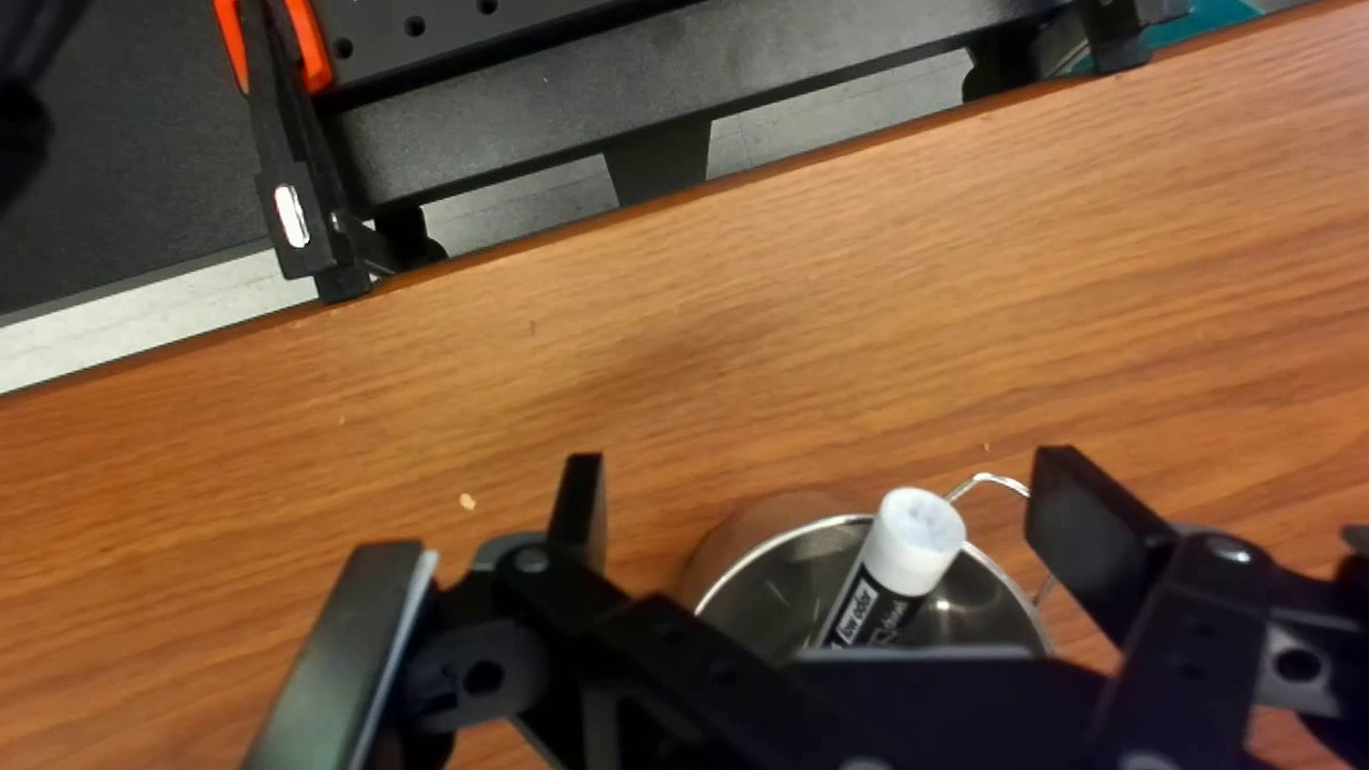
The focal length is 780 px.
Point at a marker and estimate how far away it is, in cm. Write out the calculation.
Position in the image: (914, 538)
Endpoints: (856, 560), (928, 594)
Size in pixels = sqrt((928 - 856)^2 + (594 - 560)^2) = 80 px
True size: about 1.6 cm
Depth = focal length * true size / size in pixels = 780 * 1.6 / 80 = 15.6 cm
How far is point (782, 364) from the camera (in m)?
0.24
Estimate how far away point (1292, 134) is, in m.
0.24
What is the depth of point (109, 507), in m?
0.24
